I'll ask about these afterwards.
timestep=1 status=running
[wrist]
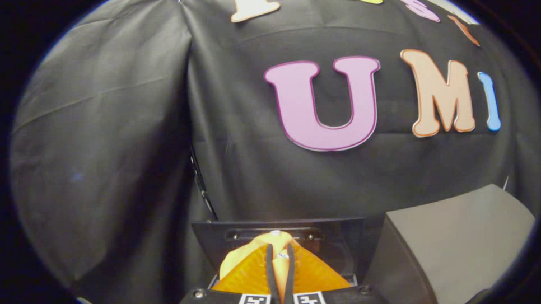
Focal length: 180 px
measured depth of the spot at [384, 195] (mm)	486
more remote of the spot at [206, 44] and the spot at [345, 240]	spot at [206, 44]
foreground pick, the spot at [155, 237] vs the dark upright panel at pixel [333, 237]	dark upright panel at pixel [333, 237]
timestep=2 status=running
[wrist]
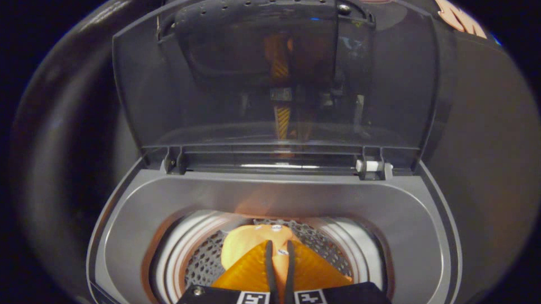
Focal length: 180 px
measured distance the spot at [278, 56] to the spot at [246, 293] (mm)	184
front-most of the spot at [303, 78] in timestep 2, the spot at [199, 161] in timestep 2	spot at [303, 78] in timestep 2
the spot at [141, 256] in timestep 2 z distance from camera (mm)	140
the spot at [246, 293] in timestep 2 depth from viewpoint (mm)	57
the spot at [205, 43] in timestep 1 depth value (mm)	489
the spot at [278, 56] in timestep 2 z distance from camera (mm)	137
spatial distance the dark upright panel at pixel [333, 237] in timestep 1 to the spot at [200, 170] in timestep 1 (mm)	466
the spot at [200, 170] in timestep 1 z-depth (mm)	576
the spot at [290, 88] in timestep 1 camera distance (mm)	490
